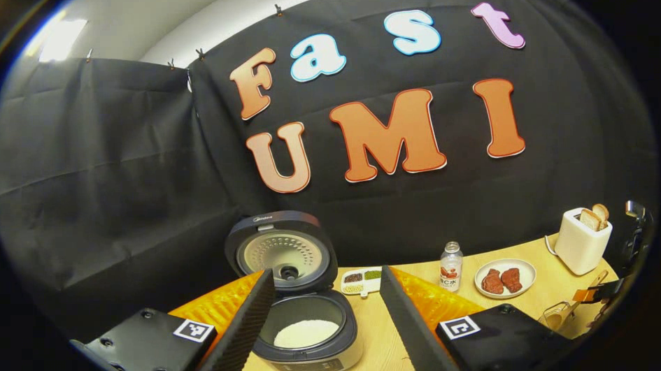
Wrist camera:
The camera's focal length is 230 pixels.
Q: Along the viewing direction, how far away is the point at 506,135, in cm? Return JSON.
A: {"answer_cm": 56.9}
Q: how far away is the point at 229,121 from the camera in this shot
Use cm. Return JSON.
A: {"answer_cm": 100.8}
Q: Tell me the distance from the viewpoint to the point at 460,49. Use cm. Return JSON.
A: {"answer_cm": 55.0}
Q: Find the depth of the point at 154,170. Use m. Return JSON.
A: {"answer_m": 0.731}
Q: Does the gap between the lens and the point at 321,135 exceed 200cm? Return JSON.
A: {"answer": false}
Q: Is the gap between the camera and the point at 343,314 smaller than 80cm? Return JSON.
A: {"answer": true}
